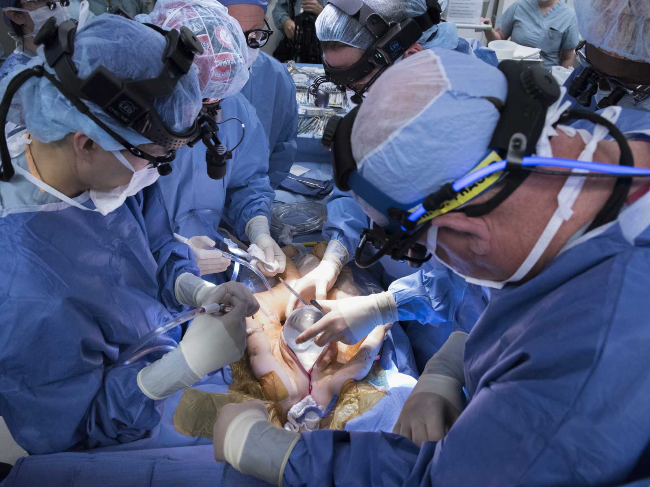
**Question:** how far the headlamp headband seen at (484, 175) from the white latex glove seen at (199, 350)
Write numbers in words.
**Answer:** forty-nine centimetres

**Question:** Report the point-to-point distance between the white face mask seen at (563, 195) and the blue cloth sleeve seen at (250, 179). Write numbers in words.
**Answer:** eighty-eight centimetres

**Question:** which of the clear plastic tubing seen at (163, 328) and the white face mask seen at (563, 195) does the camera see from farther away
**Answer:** the clear plastic tubing

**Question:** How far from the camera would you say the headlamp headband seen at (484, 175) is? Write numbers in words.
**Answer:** fifty-two centimetres

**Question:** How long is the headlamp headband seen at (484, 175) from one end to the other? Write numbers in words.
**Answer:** twenty-five centimetres

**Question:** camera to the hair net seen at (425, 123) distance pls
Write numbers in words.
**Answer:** fifty-three centimetres

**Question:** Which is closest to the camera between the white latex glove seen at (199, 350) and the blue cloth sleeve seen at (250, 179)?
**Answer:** the white latex glove

